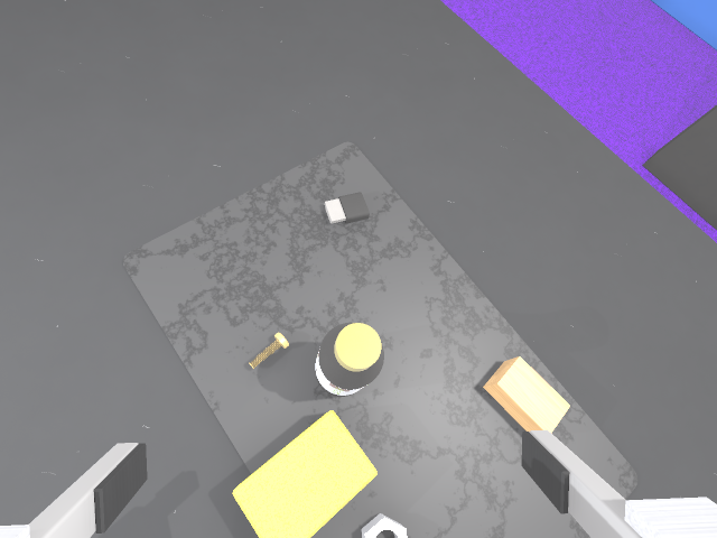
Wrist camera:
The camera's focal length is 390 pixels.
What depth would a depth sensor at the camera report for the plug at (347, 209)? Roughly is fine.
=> About 40 cm.
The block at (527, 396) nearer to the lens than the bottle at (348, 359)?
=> No.
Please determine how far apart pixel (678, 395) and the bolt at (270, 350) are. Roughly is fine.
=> About 41 cm.
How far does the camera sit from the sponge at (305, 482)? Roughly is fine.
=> About 28 cm.
